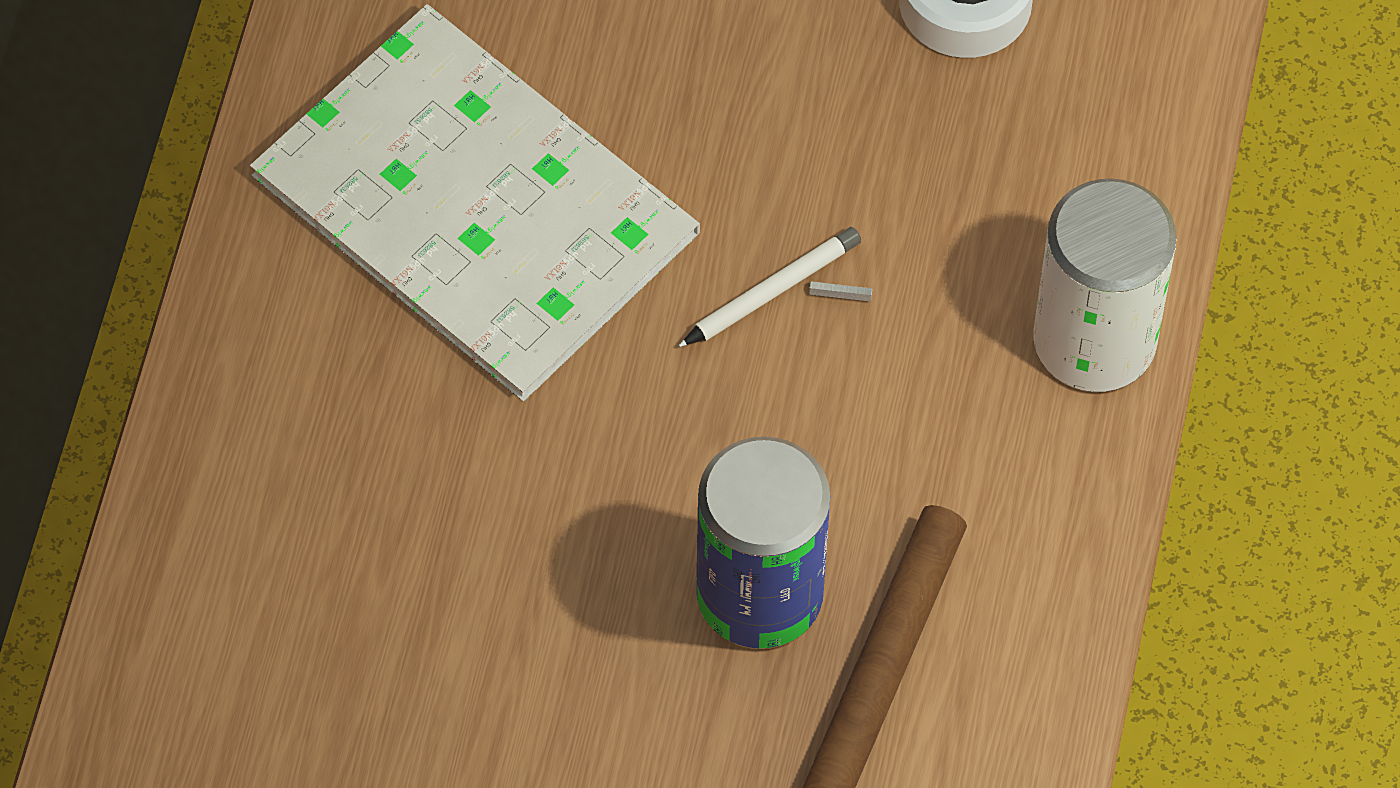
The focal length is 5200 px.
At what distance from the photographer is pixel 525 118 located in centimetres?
281.9

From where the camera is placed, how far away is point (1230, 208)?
353.2 centimetres

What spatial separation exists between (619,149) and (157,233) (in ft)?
2.509

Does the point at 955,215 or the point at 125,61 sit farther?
the point at 125,61

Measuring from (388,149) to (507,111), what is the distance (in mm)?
68

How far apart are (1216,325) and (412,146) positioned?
2.792 feet

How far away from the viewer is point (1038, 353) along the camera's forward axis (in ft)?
9.059

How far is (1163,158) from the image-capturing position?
2824mm

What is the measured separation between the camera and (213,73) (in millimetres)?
3574

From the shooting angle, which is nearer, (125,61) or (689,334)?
(689,334)

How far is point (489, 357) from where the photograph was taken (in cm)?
275.3

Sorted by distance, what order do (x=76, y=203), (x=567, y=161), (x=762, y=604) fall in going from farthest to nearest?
(x=76, y=203) > (x=567, y=161) > (x=762, y=604)

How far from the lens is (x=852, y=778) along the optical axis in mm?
2637

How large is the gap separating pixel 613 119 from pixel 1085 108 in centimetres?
25.7

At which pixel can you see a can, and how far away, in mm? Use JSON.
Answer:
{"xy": [762, 542], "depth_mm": 2584}

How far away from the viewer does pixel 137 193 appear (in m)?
3.516

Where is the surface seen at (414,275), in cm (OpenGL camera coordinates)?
(-15.2, 6.3, -277.5)

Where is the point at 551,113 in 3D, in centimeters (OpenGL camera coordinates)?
(-8.0, 15.2, -282.0)

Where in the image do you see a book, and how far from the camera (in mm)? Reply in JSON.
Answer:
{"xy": [475, 201], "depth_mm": 2795}
